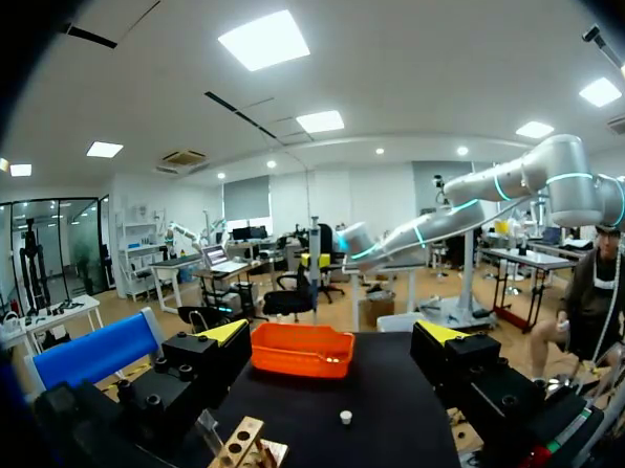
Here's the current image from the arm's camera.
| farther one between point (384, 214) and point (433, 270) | point (384, 214) |
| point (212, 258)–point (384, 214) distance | 13.4 ft |
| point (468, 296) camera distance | 6.2 ft |
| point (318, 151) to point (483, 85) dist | 10.5 ft |
